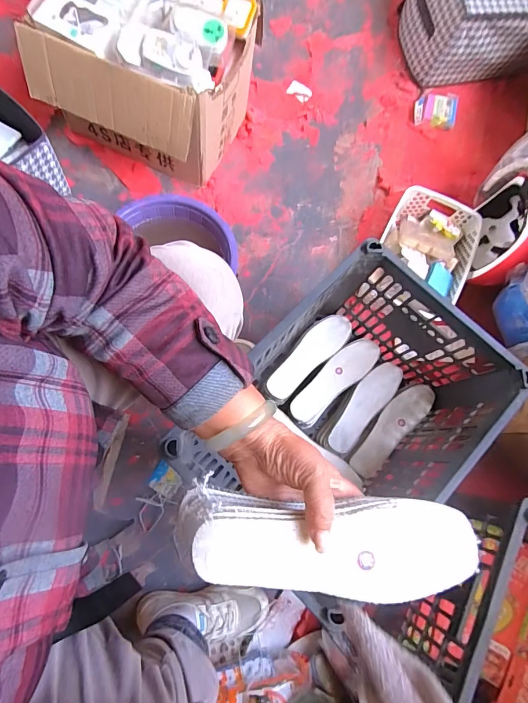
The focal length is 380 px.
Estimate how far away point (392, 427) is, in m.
0.756
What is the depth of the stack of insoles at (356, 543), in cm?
31.6
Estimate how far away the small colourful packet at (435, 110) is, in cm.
101.8
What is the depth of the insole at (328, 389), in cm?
79.0
